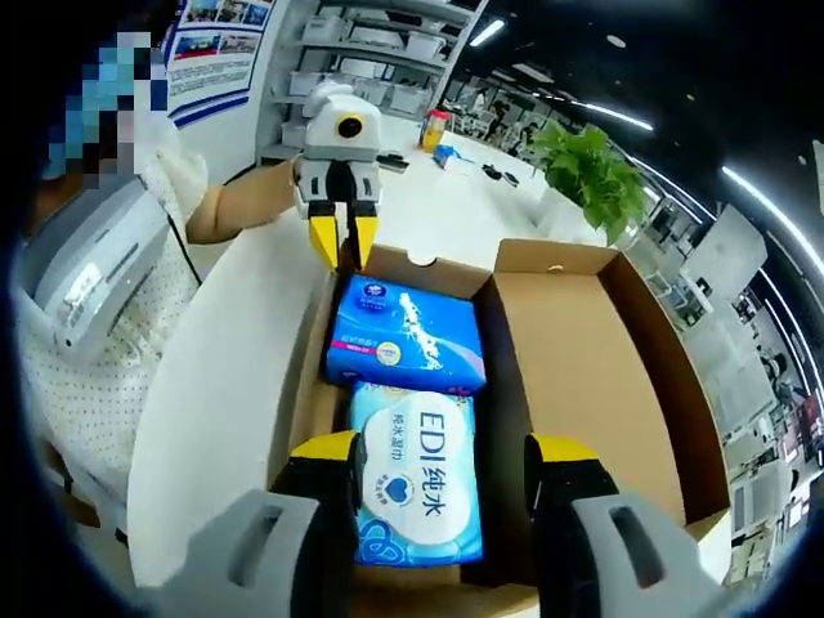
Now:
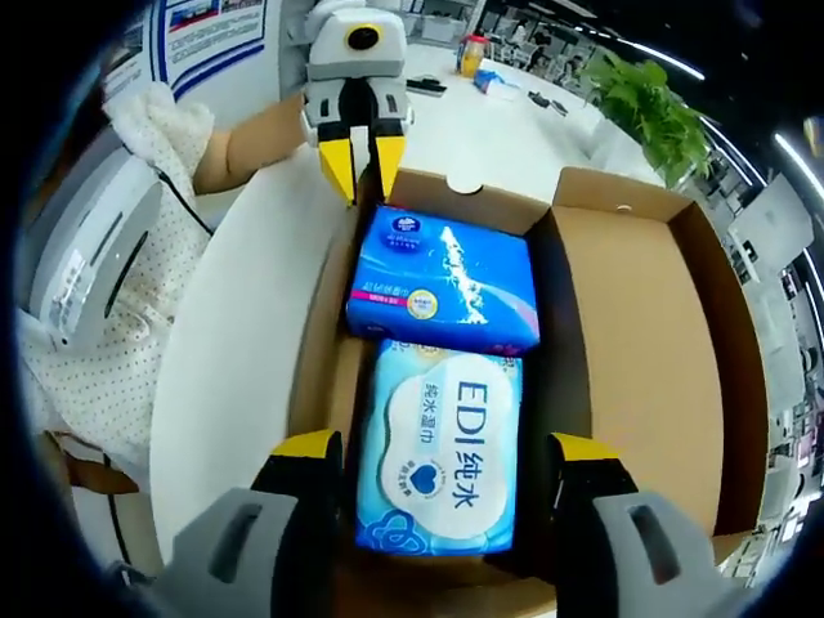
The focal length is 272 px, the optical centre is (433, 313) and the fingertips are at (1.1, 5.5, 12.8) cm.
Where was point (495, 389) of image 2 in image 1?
[450, 418]
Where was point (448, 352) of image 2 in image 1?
[410, 391]
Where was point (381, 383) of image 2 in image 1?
[356, 415]
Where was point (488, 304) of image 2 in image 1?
[442, 353]
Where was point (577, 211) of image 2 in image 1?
[515, 275]
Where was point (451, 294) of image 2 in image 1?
[411, 345]
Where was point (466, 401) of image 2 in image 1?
[427, 427]
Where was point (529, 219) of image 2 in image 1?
[475, 285]
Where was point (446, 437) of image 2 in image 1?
[413, 455]
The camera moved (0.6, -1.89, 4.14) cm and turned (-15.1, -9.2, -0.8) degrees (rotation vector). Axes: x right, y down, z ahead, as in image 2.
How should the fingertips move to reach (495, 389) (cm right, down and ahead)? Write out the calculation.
Match in image 1: (450, 418)
Lens distortion: too large to triangulate
Depth by eye ≈ 15.4 cm
Right of the camera ≈ 3.7 cm
Down from the camera ≈ 4.5 cm
Offset = (right, down, depth) − fingertips = (3.7, 4.5, 15.4) − (1.1, 5.5, 12.8) = (2.6, -1.0, 2.6) cm
Is that point where the fingertips would close? no
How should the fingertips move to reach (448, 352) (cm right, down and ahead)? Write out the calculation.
Match in image 1: (410, 391)
Lens distortion: too large to triangulate
Depth by eye ≈ 16.7 cm
Right of the camera = (x − centre x) × depth ÷ focal length = (448 − 433) × 16.7 ÷ 272 = 0.9 cm
Down from the camera = (y − centre y) × depth ÷ focal length = (352 − 313) × 16.7 ÷ 272 = 2.4 cm
Offset = (right, down, depth) − fingertips = (0.9, 2.4, 16.7) − (1.1, 5.5, 12.8) = (-0.2, -3.1, 3.9) cm
Is that point where the fingertips would close? no
